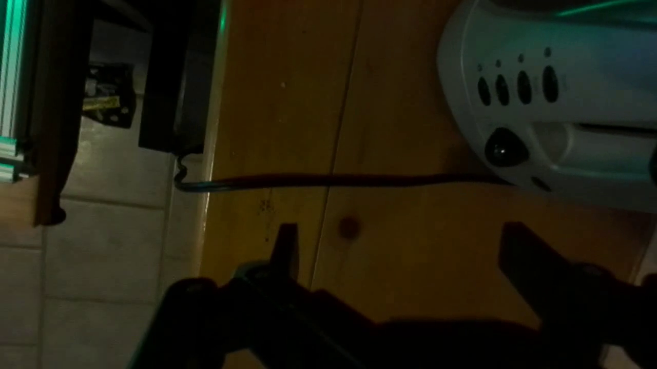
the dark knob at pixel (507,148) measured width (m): 0.02
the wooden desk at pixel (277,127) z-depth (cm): 25
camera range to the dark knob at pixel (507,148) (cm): 21
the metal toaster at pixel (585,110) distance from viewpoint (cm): 16
